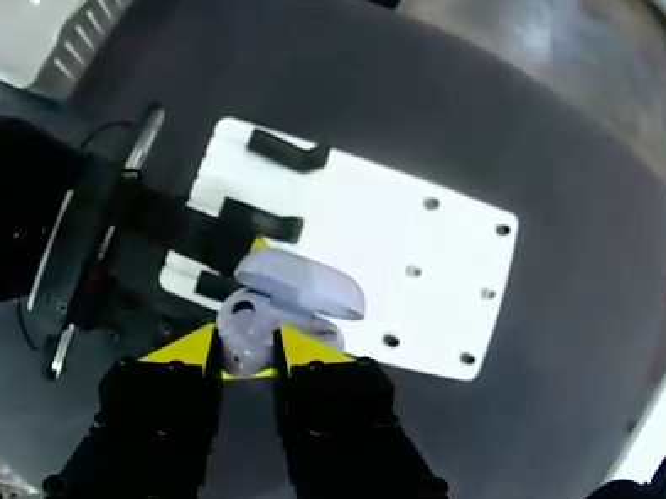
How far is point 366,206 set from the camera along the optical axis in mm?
296

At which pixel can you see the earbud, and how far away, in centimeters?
(243,312), 11.8 centimeters

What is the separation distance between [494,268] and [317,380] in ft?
0.894

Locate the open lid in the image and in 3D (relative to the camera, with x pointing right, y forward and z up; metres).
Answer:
(311,284), at (-0.007, 0.119, -0.012)

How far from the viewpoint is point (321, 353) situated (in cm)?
9.7

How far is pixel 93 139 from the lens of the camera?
0.267 m

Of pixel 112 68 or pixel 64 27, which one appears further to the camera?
pixel 112 68

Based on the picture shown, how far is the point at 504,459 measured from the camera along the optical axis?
1.021 ft

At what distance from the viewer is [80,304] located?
114 millimetres

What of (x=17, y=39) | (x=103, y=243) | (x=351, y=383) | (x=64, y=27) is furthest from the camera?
(x=17, y=39)

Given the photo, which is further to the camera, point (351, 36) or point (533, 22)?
point (533, 22)

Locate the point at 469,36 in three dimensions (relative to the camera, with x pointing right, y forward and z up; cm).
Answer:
(56.9, 112.7, 77.9)

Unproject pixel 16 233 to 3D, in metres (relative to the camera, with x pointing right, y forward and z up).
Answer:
(-0.104, 0.085, 0.001)

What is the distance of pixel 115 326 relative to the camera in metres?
0.126

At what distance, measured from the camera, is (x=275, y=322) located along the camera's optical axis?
119mm

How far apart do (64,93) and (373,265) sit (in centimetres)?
34.0

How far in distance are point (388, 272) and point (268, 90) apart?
0.191 m

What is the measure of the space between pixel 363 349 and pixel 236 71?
27.1 centimetres

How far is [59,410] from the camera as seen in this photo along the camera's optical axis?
9.92 inches
